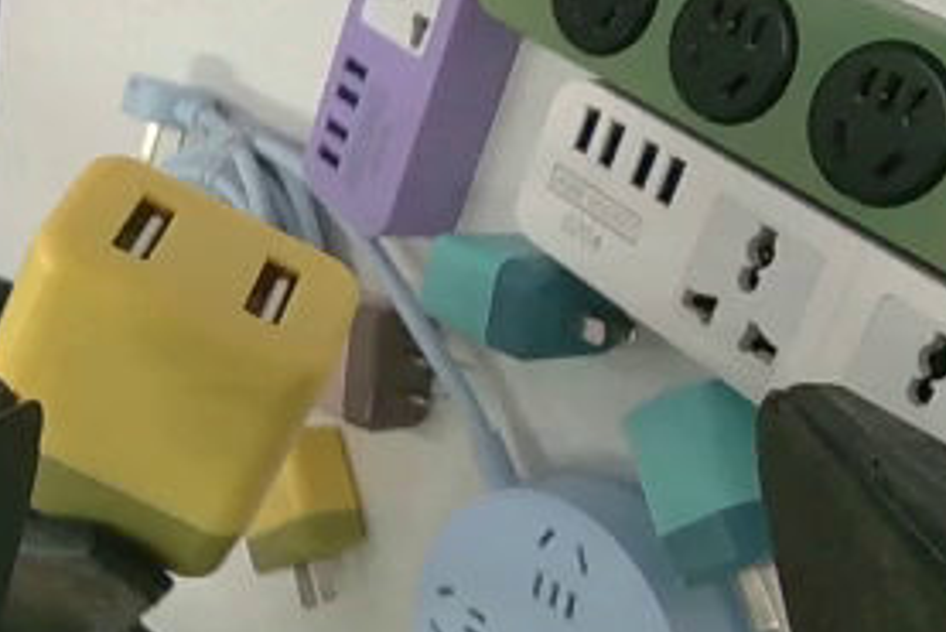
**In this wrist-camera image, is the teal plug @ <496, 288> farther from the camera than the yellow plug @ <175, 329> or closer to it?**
Farther.

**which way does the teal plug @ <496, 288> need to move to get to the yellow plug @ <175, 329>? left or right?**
Left.

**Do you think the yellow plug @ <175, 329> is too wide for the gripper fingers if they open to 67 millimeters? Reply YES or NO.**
NO.

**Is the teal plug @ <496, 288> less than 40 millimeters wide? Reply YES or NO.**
YES.

